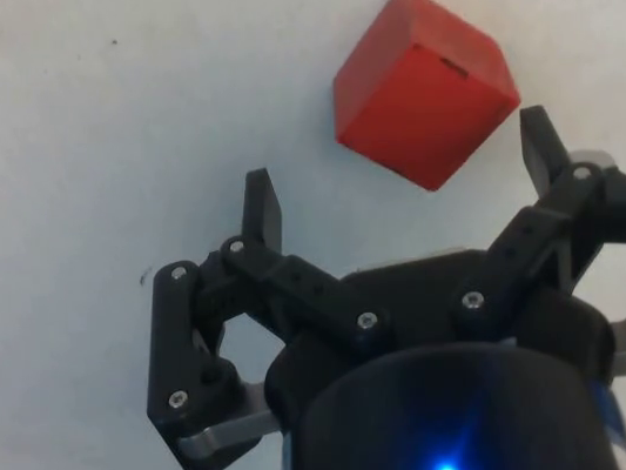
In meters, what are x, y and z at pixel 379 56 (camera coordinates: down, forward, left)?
(-0.066, 0.267, -0.025)

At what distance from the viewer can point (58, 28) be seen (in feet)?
0.977

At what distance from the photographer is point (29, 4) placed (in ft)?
0.956

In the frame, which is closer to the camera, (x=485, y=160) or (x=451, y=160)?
(x=451, y=160)

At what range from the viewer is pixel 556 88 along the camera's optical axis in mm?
312

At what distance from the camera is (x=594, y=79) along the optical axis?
309 millimetres

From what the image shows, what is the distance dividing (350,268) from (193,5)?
0.159 m

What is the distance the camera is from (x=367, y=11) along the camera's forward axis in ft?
0.954

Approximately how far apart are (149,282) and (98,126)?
10.0 centimetres

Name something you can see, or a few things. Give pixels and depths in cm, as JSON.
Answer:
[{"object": "red block", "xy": [426, 86], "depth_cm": 25.4}]

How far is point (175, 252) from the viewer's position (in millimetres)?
377

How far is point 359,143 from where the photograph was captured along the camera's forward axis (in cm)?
27.2

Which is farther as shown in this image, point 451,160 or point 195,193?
point 195,193

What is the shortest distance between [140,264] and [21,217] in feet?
0.209

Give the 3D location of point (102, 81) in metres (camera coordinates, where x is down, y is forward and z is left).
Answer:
(-0.067, 0.313, 0.092)

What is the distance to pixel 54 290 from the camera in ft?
1.305

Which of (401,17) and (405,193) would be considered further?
(405,193)

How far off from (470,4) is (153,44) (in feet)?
0.428
